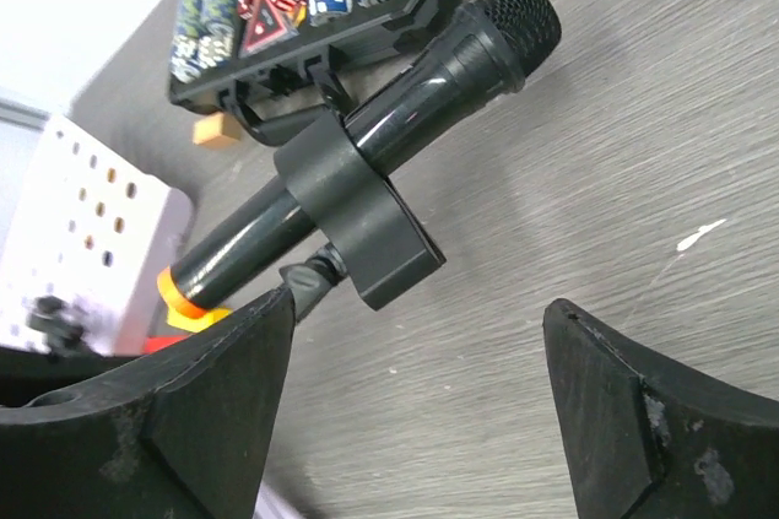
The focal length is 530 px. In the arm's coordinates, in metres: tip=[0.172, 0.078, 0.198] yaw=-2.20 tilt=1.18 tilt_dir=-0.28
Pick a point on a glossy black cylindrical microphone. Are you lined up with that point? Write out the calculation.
Glossy black cylindrical microphone: at (498, 39)
Spot straight below the gripper: (639, 326)
Offset right in the image ≈ -0.014 m
Offset up in the image ≈ 0.122 m
Image right, in the arm's axes = (cos(yaw), sin(yaw)) = (cos(-2.20), sin(-2.20)) = (-0.589, -0.808)
Image up, in the arm's axes = (-sin(yaw), cos(yaw)) = (0.808, -0.589)
Move = offset right * image right + offset up * image up = -0.014 * (-0.589, -0.808) + 0.122 * (0.808, -0.589) = (0.107, -0.061) m
New position = tip + move = (0.172, 0.078) + (0.107, -0.061) = (0.279, 0.017) m
Distance to move = sqrt(0.107^2 + (-0.061)^2) = 0.123 m
Lined up (within 0.02 m)? 0.123 >= 0.02, so no
